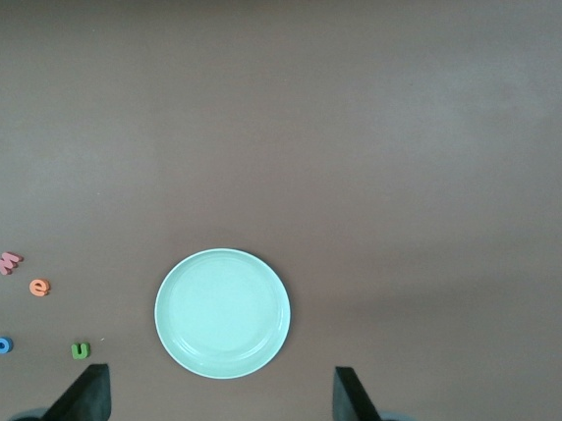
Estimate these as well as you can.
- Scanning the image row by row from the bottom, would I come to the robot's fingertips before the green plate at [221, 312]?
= yes
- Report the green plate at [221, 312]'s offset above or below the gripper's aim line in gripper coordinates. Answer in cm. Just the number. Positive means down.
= 10.1
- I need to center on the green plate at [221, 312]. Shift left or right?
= left
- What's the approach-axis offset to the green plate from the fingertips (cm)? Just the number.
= 40.2
